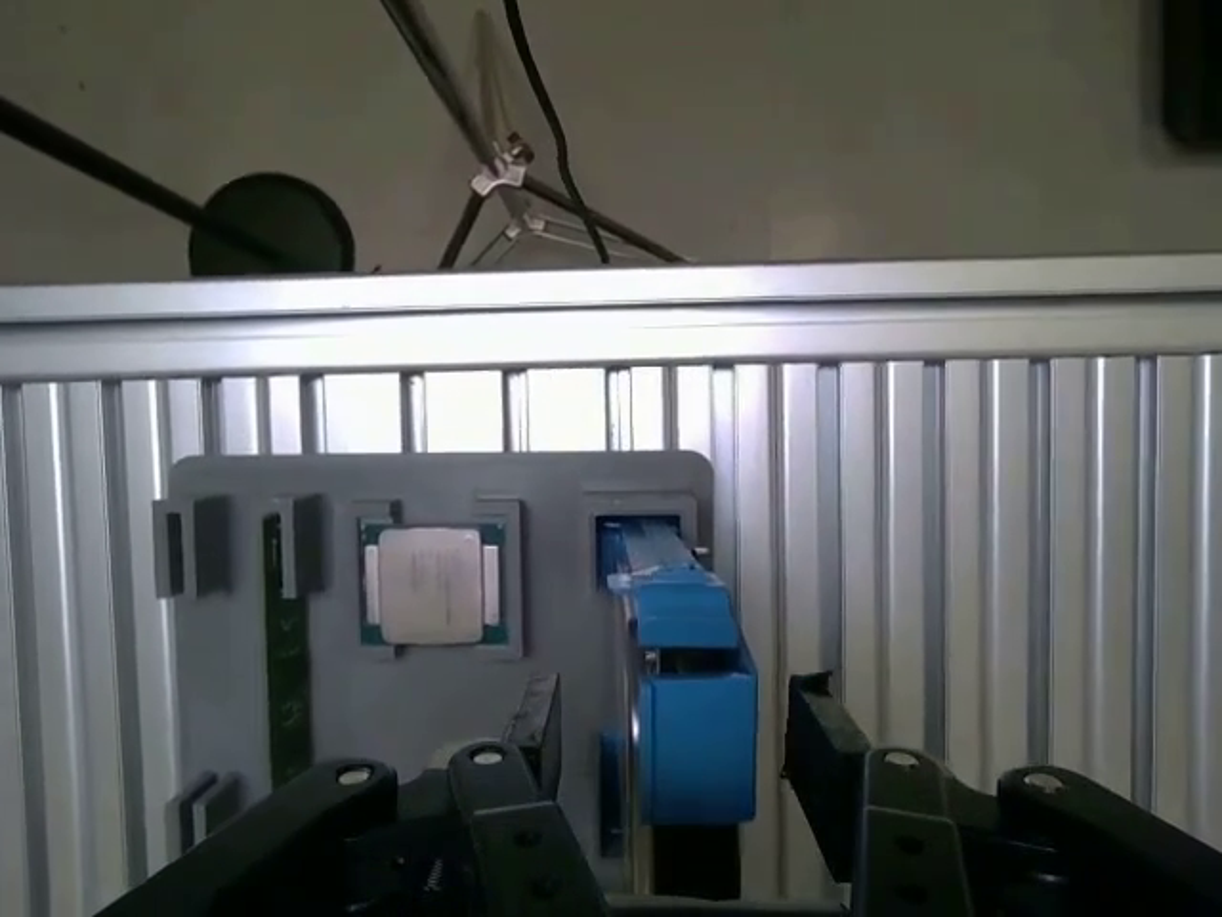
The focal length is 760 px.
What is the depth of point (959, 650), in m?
0.290
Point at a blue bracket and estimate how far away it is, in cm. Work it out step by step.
Position in the image: (697, 679)
Edge pixels: (638, 677), (749, 659)
Apparent size = √((749 − 638)² + (677 − 659)²) = 112 px
Actual size ≈ 2.1 cm
Depth = focal length × actual size / apparent size = 760 × 2.1 / 112 = 14.2 cm
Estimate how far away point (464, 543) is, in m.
0.270
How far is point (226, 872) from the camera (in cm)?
8.1
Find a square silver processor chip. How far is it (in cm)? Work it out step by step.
Position in the image: (430, 568)
Edge pixels: (430, 528), (430, 644)
Apparent size = 644 − 528 = 116 px
Actual size ≈ 4.2 cm
Depth = focal length × actual size / apparent size = 760 × 4.2 / 116 = 27.5 cm
